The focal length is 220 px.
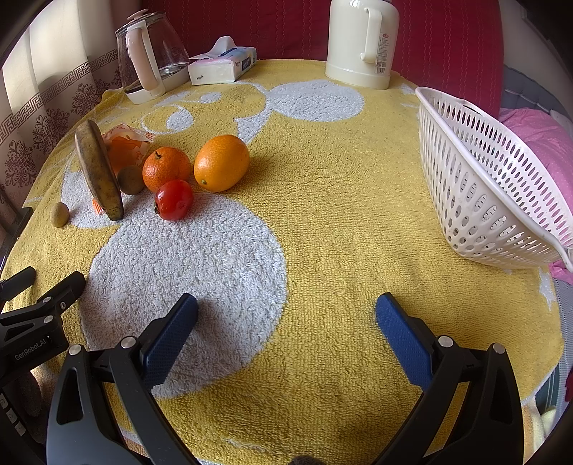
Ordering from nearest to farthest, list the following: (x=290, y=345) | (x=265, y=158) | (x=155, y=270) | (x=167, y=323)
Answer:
1. (x=167, y=323)
2. (x=290, y=345)
3. (x=155, y=270)
4. (x=265, y=158)

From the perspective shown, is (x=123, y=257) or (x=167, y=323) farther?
(x=123, y=257)

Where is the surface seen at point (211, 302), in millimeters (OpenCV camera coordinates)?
(-39, 37, 112)

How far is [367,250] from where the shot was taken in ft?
0.419

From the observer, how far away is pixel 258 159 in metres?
0.178

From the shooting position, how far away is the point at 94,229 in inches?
5.62

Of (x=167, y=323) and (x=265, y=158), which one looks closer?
(x=167, y=323)

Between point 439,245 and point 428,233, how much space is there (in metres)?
0.012

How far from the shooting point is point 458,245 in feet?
0.344

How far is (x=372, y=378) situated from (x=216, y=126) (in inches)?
10.26

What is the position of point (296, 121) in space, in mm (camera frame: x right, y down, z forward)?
(13, -121, 214)

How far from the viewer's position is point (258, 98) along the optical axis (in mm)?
248

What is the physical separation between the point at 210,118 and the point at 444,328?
11.76 inches

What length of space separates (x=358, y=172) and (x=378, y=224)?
0.053m

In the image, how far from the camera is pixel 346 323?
0.339ft

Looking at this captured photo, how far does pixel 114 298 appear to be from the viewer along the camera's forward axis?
0.110m

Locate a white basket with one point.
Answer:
(490, 178)

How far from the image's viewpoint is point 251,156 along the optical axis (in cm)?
18.1
